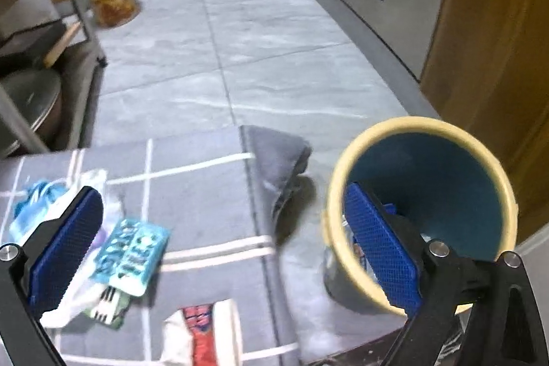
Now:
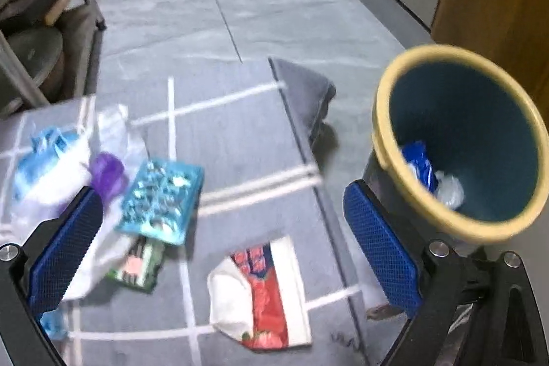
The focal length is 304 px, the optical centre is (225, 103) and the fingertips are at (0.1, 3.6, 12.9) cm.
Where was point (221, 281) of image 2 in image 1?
[171, 329]
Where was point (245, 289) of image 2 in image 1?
[189, 338]
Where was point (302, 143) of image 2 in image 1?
[257, 215]
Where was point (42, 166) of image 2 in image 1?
[34, 215]
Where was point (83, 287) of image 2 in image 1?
[64, 319]
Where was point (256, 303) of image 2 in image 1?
[196, 351]
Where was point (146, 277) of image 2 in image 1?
[113, 318]
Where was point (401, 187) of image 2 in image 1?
[340, 264]
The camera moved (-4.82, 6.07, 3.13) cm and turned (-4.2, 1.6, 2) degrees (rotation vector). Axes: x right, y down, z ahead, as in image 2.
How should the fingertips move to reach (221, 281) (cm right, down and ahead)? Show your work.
Match in image 1: (171, 329)
Lens distortion: too large to triangulate
Depth by eye ~ 21.1 cm
Right of the camera ~ -0.3 cm
Down from the camera ~ 14.2 cm
From the fingertips = (right, down, depth) - fingertips = (-0.3, 14.2, 21.1) - (0.1, 3.6, 12.9) = (-0.4, 10.6, 8.2) cm
Between the fingers? no
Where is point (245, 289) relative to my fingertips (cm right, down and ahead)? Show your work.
Match in image 1: (189, 338)
Lens distortion: too large to triangulate
Depth by eye ~ 19.9 cm
Right of the camera ~ 1.5 cm
Down from the camera ~ 14.1 cm
From the fingertips = (right, down, depth) - fingertips = (1.5, 14.1, 19.9) - (0.1, 3.6, 12.9) = (1.4, 10.5, 7.0) cm
Between the fingers? no
